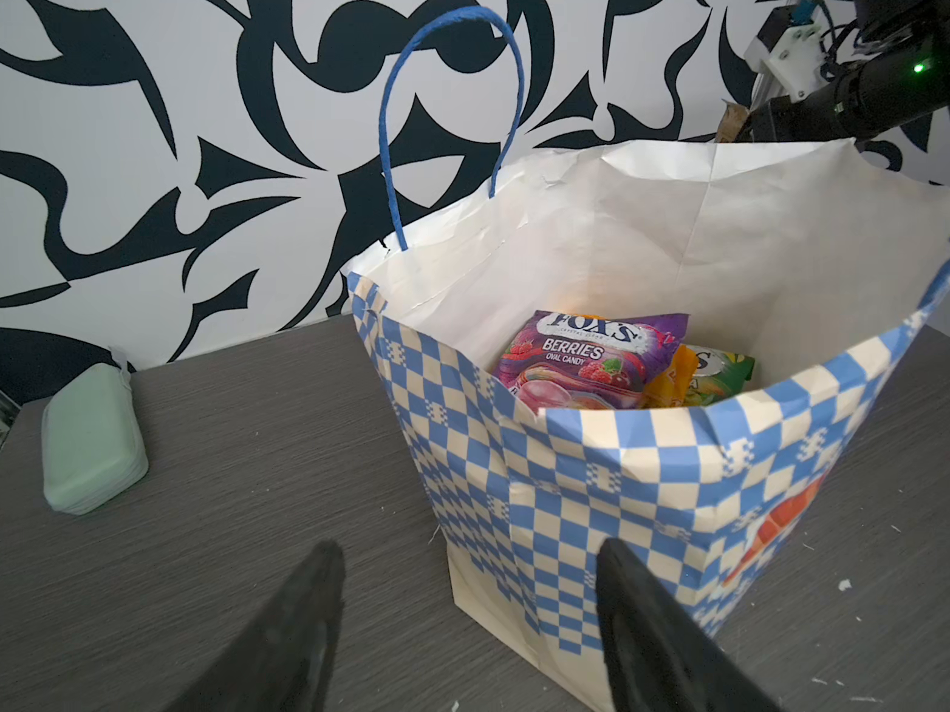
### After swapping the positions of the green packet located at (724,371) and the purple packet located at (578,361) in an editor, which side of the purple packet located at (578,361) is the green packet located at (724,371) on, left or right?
left

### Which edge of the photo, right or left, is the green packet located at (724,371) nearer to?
right

